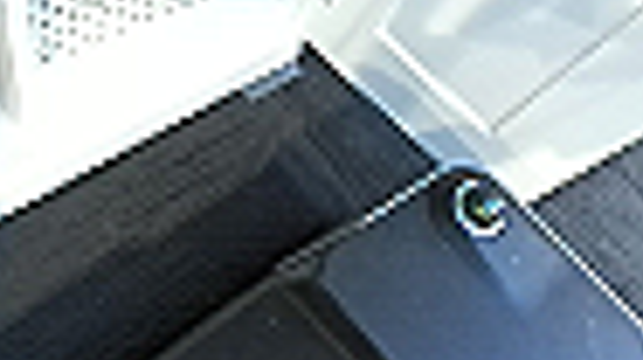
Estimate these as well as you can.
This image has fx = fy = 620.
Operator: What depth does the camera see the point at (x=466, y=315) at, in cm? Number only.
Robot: 54.3
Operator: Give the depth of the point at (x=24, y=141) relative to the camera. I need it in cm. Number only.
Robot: 66.1
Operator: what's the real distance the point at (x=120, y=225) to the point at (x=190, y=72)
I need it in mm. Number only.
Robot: 204
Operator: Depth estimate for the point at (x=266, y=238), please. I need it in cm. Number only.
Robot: 80.6
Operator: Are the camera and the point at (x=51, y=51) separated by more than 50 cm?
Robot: yep
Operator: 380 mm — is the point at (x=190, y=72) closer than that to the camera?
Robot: nope
